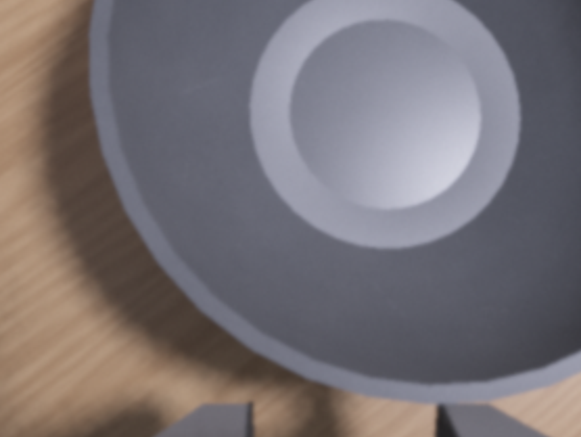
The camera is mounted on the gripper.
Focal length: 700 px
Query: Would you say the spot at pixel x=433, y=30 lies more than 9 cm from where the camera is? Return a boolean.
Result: true
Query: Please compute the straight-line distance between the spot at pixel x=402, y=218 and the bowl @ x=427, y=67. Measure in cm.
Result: around 3.5 cm
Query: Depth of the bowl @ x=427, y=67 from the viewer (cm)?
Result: around 16.0 cm
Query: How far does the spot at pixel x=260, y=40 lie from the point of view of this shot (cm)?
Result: around 15.5 cm
